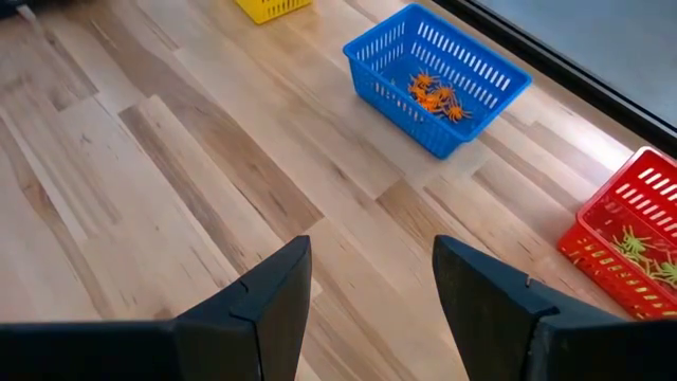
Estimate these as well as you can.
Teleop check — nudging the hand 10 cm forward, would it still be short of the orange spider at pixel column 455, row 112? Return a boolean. true
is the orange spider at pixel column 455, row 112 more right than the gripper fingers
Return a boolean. true
